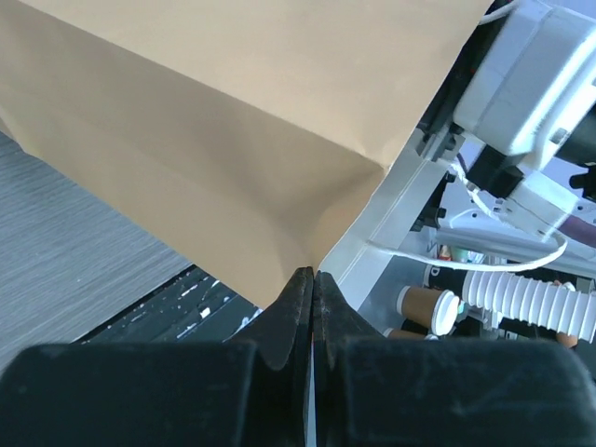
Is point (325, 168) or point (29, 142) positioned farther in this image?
point (29, 142)

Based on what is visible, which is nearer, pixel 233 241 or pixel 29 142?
pixel 233 241

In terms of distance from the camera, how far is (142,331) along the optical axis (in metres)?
0.390

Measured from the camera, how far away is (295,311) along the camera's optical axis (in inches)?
3.88

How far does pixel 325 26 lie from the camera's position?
12.5 cm

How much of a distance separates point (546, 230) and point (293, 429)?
111 mm

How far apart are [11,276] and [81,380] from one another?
1.081ft

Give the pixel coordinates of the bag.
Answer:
(203, 140)

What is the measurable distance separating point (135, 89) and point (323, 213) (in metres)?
0.078

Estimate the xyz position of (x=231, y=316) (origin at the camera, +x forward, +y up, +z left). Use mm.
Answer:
(472, -108, 77)

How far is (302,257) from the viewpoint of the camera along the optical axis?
0.473 feet

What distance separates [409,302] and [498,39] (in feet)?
2.469

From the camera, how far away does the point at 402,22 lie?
0.412 ft

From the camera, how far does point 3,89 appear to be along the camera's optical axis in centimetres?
21.3

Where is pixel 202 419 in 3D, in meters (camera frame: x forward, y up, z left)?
(0.031, -0.015, 0.007)

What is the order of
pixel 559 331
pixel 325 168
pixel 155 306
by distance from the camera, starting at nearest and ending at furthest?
pixel 325 168 → pixel 155 306 → pixel 559 331

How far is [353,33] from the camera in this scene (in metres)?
0.123

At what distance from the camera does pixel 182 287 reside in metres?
0.417
